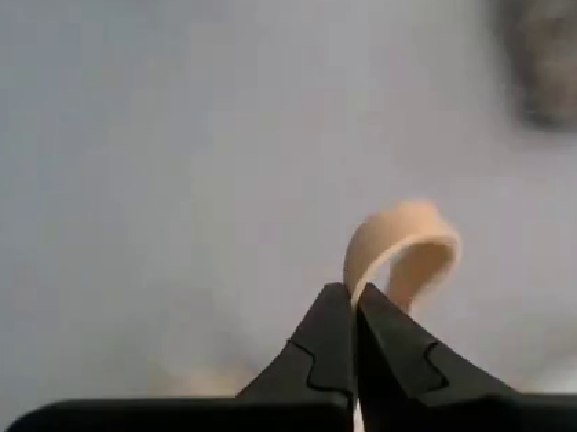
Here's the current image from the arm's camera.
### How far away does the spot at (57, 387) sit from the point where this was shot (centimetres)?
20.0

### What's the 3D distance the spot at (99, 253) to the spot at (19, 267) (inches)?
1.3

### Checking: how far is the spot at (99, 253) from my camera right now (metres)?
0.215

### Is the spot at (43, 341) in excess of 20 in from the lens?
no

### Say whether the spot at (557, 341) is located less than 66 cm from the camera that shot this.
yes

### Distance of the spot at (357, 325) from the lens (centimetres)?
8.6

